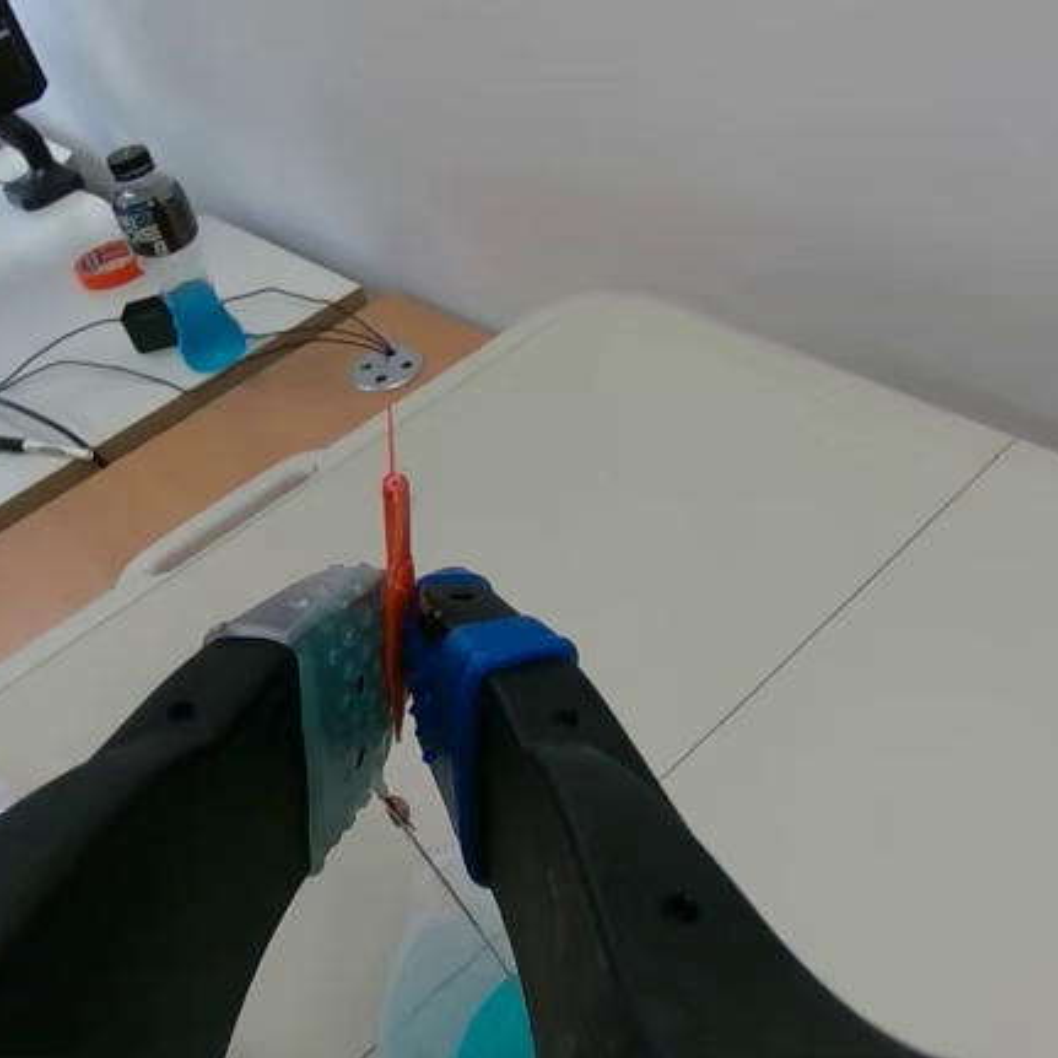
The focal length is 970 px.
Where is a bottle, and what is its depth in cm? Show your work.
Pixel: (155, 219)
Endpoints: (123, 147), (227, 364)
Apparent size = sqrt((227 - 123)^2 + (364 - 147)^2) = 241 px
Physical size ≈ 22.3 cm
Depth = focal length * physical size / apparent size = 970 * 22.3 / 241 = 89.8 cm
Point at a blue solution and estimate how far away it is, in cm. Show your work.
Pixel: (212, 337)
Endpoints: (182, 284), (224, 368)
Apparent size = sqrt((224 - 182)^2 + (368 - 284)^2) = 94 px
Physical size ≈ 9.1 cm
Depth = focal length * physical size / apparent size = 970 * 9.1 / 94 = 93.9 cm
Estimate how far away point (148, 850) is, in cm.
7.6
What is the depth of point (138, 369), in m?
1.03
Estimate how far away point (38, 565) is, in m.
0.85
